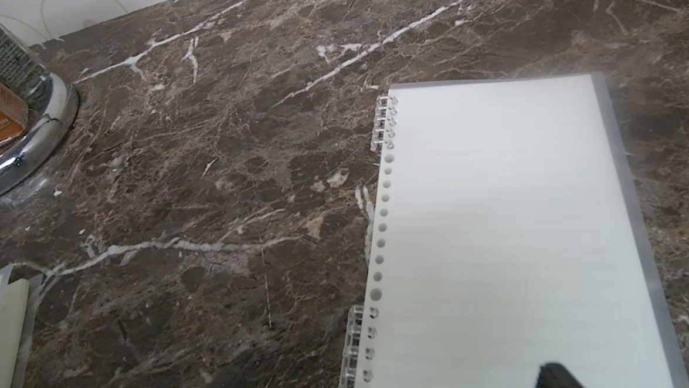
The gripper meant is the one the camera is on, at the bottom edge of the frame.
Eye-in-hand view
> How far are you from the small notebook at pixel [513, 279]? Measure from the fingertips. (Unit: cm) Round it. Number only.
14
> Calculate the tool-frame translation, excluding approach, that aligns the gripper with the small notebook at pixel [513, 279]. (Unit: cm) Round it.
right: 6 / down: 6
